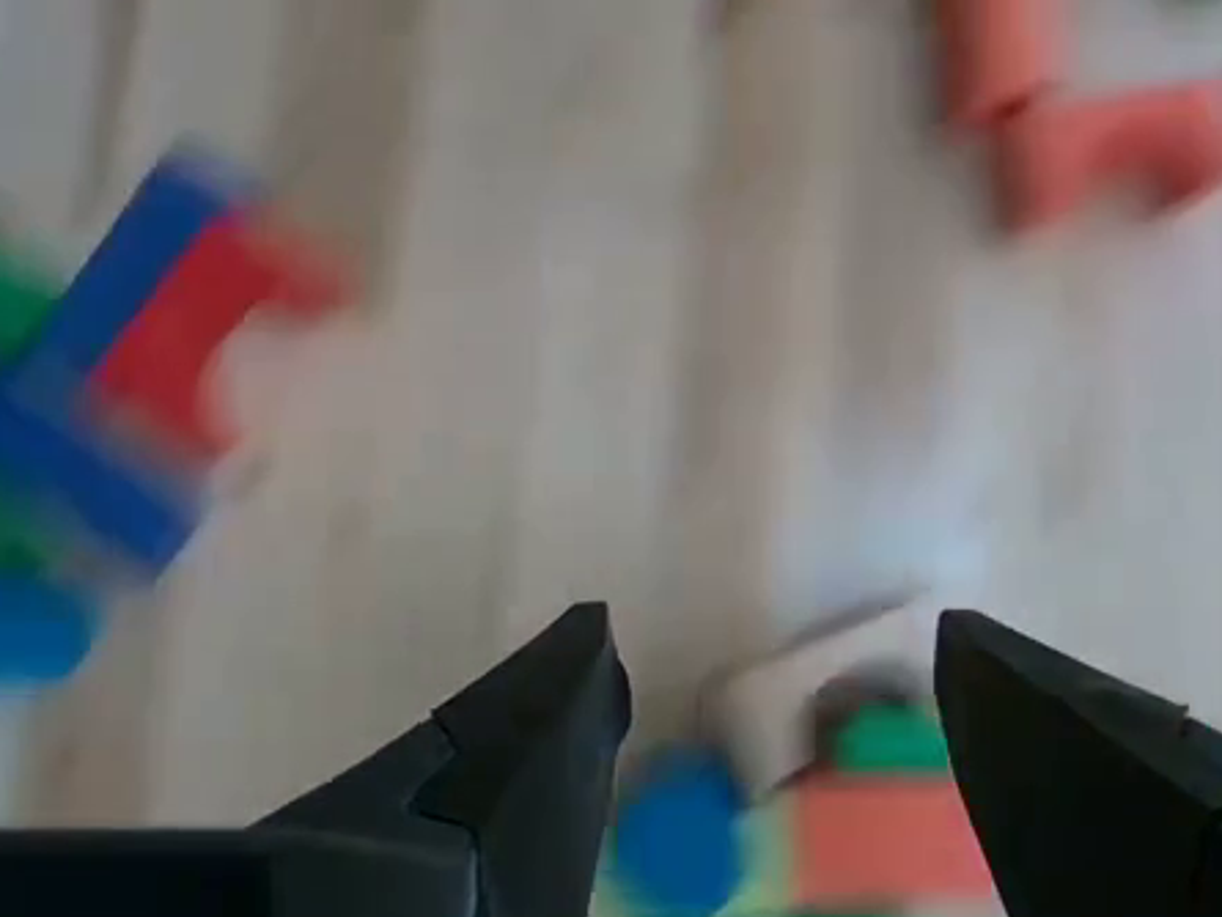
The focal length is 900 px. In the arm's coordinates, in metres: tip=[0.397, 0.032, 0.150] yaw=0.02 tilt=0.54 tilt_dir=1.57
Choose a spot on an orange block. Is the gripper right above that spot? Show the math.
Orange block: pixel (888, 852)
Spot straight below the gripper: (727, 653)
Offset right in the image: about 0.039 m
Offset up in the image: about -0.049 m
Image right, in the arm's axes = (cos(yaw), sin(yaw)) = (cos(0.02), sin(0.02)) = (1.000, 0.020)
Image up, in the arm's axes = (-sin(yaw), cos(yaw)) = (-0.020, 1.000)
Move = offset right * image right + offset up * image up = 0.039 * (1.000, 0.020) + (-0.049) * (-0.020, 1.000) = (0.040, -0.048) m
Target = tip + move = (0.397, 0.032) + (0.040, -0.048) = (0.437, -0.016) m
Length of the move = sqrt(0.040^2 + (-0.048)^2) = 0.062 m
Lined up (within 0.02 m)? 0.062 >= 0.02, so no
